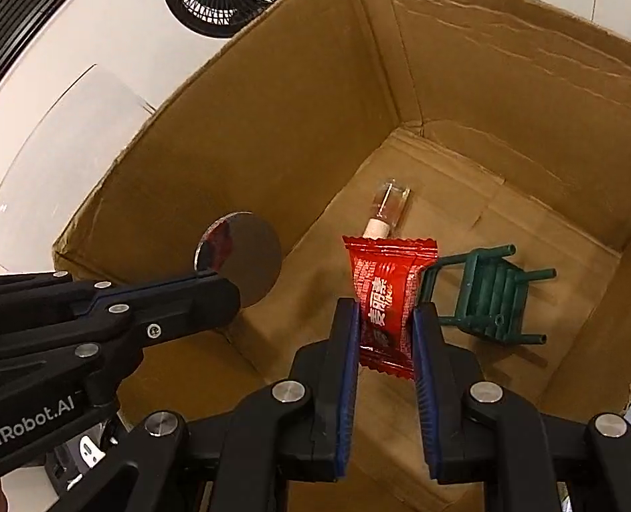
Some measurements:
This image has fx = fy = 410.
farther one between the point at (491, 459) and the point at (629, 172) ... The point at (629, 172)
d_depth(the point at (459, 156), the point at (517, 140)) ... 3.0 inches
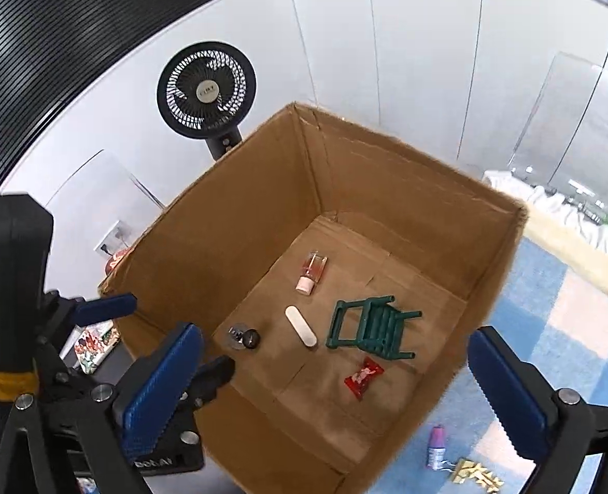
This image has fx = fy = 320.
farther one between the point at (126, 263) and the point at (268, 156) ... The point at (268, 156)
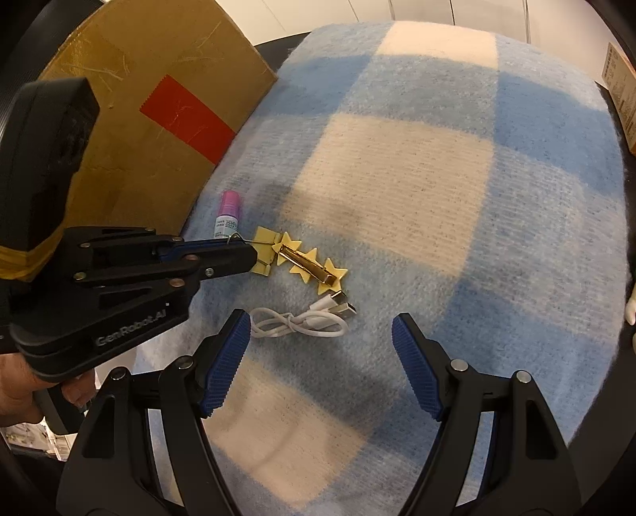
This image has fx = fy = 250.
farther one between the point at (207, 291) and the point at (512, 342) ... The point at (207, 291)
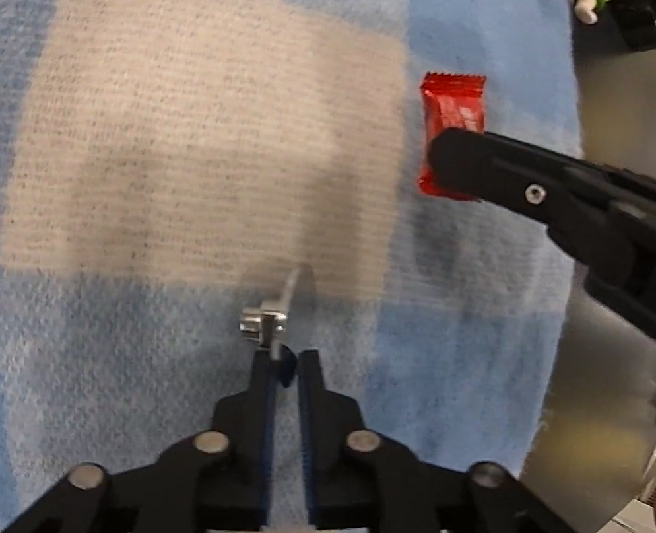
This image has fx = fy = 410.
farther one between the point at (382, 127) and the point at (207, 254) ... The point at (382, 127)
